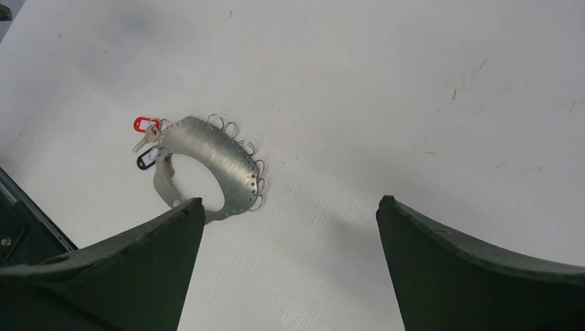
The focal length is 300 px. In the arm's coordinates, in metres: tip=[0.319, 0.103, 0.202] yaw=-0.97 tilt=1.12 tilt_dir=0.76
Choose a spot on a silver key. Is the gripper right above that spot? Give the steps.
Silver key: pixel (151, 132)
Where the gripper would land: (346, 220)
Gap right in the image ≈ -0.277 m
Gap up in the image ≈ 0.129 m
Image right, in the arm's axes = (cos(yaw), sin(yaw)) = (cos(-0.97), sin(-0.97)) = (0.565, -0.825)
Image up, in the arm's axes = (-sin(yaw), cos(yaw)) = (0.825, 0.565)
Move = gap right × image right + gap up × image up = -0.277 × (0.565, -0.825) + 0.129 × (0.825, 0.565) = (-0.050, 0.301) m
Goal = tip + move = (0.319, 0.103) + (-0.050, 0.301) = (0.269, 0.404) m
Distance to move = √((-0.050)² + 0.301²) = 0.305 m
Lined up (within 0.02 m)? 0.305 ≥ 0.02, so no
